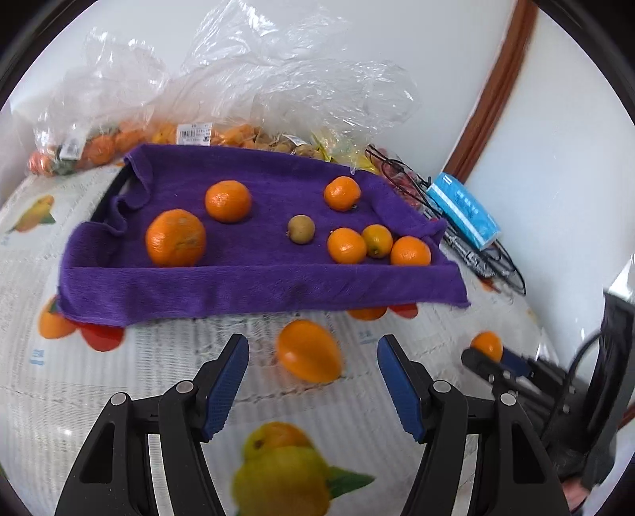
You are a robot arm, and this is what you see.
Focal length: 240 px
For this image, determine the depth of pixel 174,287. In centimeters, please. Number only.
11.7
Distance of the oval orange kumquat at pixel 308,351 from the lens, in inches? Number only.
5.0
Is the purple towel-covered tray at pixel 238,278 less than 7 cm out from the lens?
Nope.
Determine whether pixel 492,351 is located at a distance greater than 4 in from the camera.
Yep.
